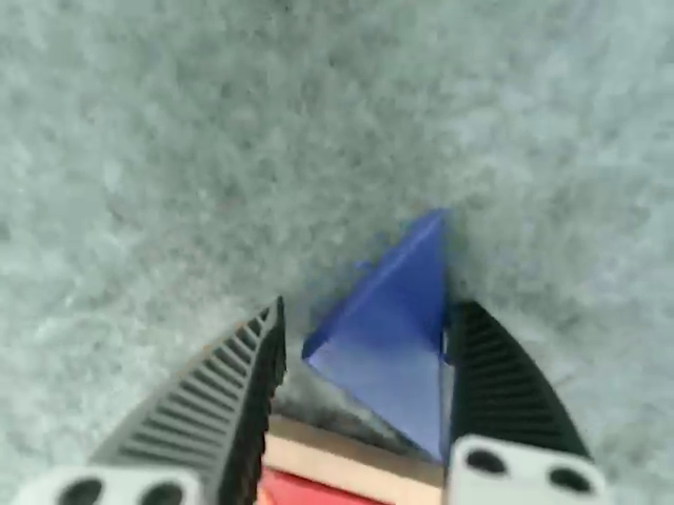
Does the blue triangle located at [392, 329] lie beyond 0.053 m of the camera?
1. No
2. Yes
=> 2
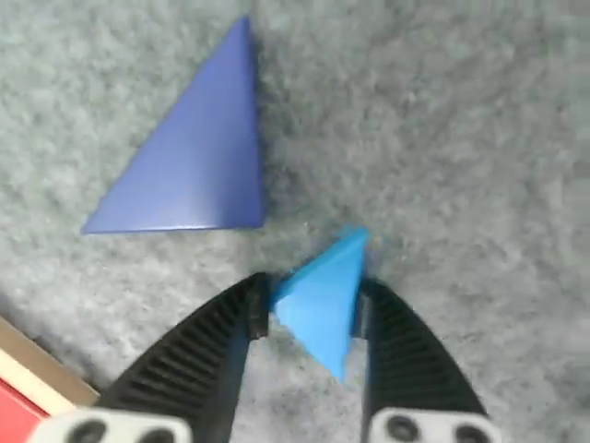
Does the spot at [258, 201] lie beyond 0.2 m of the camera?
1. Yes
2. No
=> 2
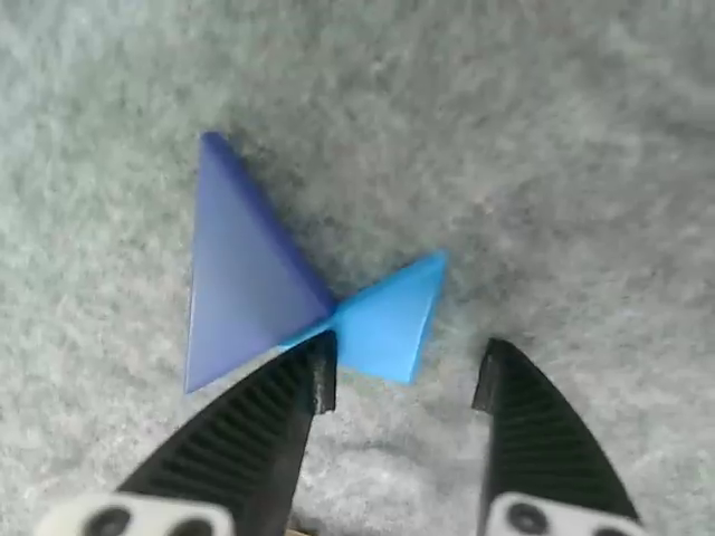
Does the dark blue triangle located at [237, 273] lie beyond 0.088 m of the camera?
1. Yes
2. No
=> 1
